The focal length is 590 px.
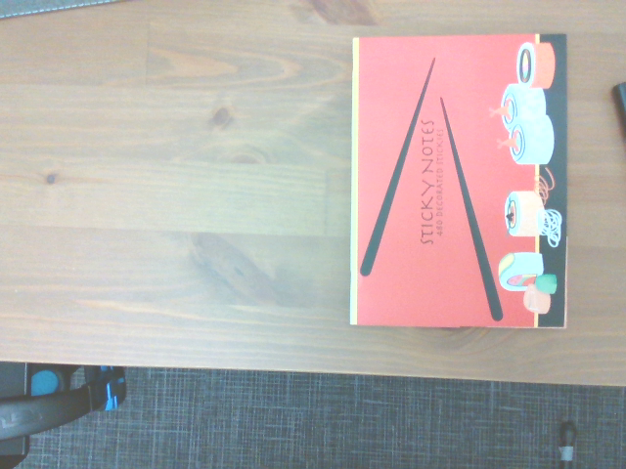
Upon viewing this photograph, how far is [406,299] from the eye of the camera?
1.183 ft

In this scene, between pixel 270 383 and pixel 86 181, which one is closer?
pixel 86 181

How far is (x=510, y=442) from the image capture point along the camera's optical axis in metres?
1.066

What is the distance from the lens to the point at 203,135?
14.73 inches

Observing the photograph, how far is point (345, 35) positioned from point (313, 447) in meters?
0.861

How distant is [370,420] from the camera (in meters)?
1.068

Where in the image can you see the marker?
(621, 95)

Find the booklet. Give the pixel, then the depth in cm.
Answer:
[455, 180], 36.3 cm

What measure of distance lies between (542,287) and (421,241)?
0.252 feet

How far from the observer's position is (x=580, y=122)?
37.1cm

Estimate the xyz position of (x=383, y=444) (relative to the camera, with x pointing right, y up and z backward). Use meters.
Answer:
(0.125, -0.384, -1.066)

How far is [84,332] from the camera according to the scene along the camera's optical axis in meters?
0.370

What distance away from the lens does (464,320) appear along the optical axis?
1.179ft

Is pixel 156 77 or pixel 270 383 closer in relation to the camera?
pixel 156 77

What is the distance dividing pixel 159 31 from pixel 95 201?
4.51 inches

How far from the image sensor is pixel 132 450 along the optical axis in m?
1.072

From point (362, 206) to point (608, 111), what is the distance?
0.163 m

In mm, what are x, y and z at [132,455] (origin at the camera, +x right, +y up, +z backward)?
(-325, -406, -1072)
